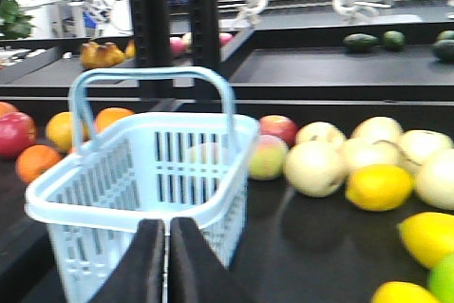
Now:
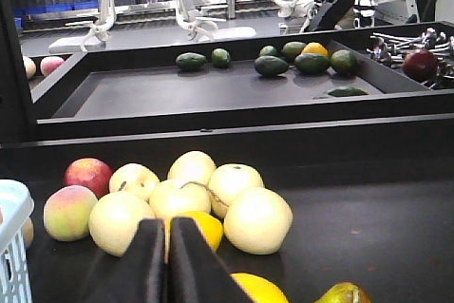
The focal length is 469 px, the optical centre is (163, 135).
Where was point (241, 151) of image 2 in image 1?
[428, 121]
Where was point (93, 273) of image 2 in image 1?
[287, 205]
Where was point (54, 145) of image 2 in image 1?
[243, 103]
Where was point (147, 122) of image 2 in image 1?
[327, 91]
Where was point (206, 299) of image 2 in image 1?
on the gripper
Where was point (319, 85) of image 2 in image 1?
out of view
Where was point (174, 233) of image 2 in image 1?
on the gripper
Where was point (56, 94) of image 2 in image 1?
[230, 64]
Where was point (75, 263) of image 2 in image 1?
[270, 196]
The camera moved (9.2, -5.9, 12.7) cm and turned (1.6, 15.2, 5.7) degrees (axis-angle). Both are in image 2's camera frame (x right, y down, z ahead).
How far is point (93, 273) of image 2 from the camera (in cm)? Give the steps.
In image 1: (287, 205)
Lens distortion: small
Without the rotation = (287, 205) rotated by (-1.6, -15.2, -5.7) degrees = (167, 210)
Disparity in x = 167 - 93 = 74 px
Pixels from centre = 167 - 163 = 4 px
Depth = (focal length * move right - pixels from centre * move ahead) / disparity = (469 * 9.2 - 4 * 12.7) / 74 = (4314.8 - 50.8) / 74 = 4264 / 74 = 57.6 cm
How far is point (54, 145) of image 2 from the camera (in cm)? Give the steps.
In image 1: (243, 103)
Lens distortion: small
Without the rotation = (243, 103) rotated by (-1.6, -15.2, -5.7) degrees = (115, 115)
Disparity in x = 115 - 54 = 61 px
Pixels from centre = 115 - 163 = -48 px
Depth = (focal length * move right - pixels from centre * move ahead) / disparity = (469 * 9.2 - (-48) * 12.7) / 61 = (4314.8 - (-609.6)) / 61 = 4924.4 / 61 = 80.7 cm
